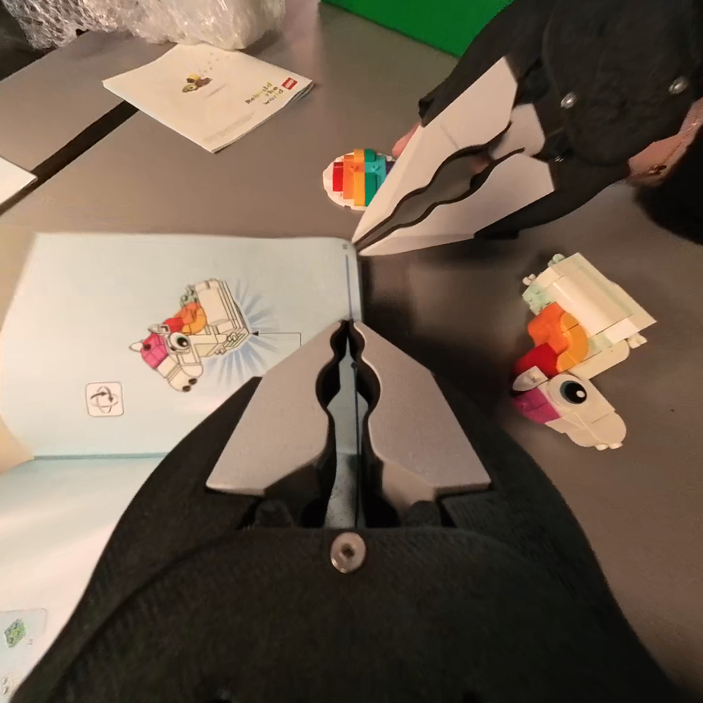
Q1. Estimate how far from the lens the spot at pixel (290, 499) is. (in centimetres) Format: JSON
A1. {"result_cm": 6.6}

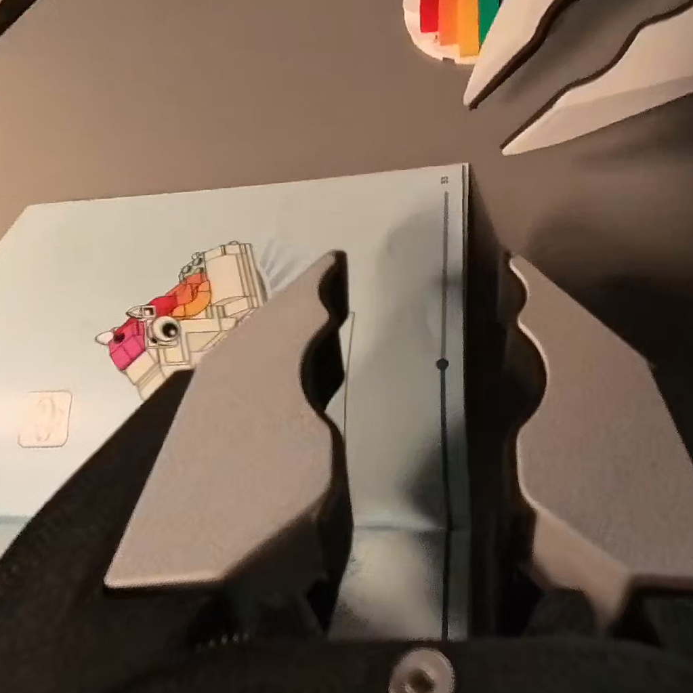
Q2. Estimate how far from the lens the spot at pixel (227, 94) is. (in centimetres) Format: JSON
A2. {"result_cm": 23.8}

